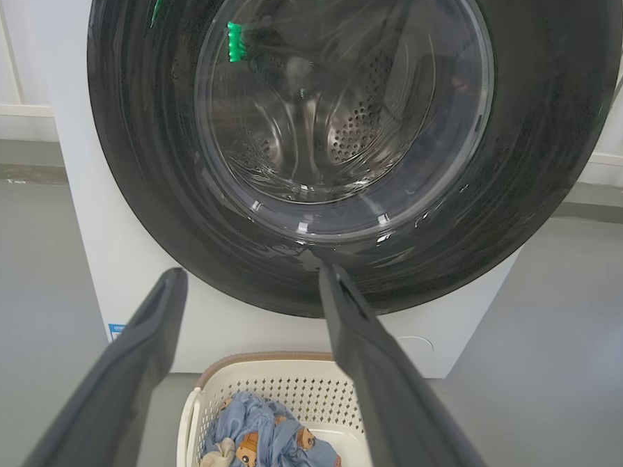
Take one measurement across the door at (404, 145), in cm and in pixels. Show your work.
Actual span ≈ 44.6 cm
Edge pixels: (101, 145), (594, 145)
Apparent span = 594 − 101 = 493 px
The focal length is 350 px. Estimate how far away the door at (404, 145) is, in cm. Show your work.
Distance from the camera = focal length × actual span / apparent span = 350 × 44.6 / 493 = 31.7 cm
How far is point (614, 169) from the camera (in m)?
1.182
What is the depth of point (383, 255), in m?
0.397
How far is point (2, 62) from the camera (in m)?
1.035
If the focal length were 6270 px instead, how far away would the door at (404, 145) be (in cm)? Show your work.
Distance from the camera = focal length × actual span / apparent span = 6270 × 44.6 / 493 = 567.2 cm
